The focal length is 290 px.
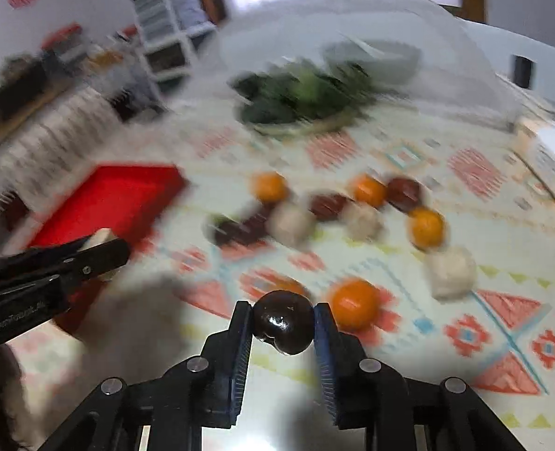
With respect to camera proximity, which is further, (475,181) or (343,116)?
(343,116)

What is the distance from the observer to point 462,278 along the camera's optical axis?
0.539 ft

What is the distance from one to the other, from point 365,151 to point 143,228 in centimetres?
27.9

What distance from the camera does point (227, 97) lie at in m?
0.557

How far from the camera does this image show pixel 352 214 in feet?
0.744

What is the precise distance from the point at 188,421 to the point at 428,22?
557 mm

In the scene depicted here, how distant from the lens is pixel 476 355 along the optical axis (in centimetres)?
14.9

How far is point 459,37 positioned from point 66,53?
1928mm

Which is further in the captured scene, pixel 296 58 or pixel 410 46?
pixel 296 58

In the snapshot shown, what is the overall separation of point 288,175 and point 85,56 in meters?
1.791

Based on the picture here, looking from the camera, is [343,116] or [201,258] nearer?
[201,258]

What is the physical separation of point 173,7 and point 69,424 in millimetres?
1703

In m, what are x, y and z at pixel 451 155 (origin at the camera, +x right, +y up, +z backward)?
(0.215, 0.088, -0.300)

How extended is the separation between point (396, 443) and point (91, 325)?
0.290 meters

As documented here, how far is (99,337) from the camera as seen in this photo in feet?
0.727

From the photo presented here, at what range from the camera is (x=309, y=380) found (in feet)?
0.556

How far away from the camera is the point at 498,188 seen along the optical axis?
0.247 m

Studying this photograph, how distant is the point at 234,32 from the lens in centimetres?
51.0

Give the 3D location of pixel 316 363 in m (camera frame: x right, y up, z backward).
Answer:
(0.026, -0.093, -0.177)

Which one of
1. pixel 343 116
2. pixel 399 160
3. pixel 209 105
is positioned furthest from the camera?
pixel 209 105

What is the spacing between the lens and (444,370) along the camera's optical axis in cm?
14.9

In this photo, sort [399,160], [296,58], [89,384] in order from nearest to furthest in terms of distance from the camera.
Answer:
[89,384] < [399,160] < [296,58]

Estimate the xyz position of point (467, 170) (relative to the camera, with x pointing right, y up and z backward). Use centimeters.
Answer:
(22.1, 6.6, -27.6)
